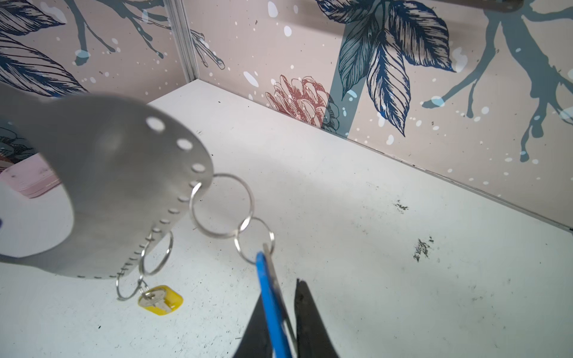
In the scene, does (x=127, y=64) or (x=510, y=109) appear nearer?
(x=510, y=109)

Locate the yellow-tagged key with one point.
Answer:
(160,300)

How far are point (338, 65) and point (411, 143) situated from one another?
0.27 metres

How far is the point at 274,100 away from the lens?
68.8cm

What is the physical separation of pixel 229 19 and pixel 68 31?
39.1 centimetres

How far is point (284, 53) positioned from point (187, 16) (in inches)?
14.61

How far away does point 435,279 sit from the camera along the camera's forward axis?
353 mm

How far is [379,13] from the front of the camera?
1.402 feet

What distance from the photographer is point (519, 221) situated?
440 mm

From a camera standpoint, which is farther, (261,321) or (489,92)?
(489,92)

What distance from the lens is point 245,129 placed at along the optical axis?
0.59m

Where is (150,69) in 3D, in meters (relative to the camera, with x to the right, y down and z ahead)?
(-0.453, -0.334, 0.671)

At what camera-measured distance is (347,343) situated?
0.29m

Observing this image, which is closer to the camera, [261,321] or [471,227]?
[261,321]

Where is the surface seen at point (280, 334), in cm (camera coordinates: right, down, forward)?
(-0.2, 4.8, 6.5)

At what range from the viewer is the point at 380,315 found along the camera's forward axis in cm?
31.3

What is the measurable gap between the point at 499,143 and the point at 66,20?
1.03 meters

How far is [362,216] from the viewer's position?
425 millimetres
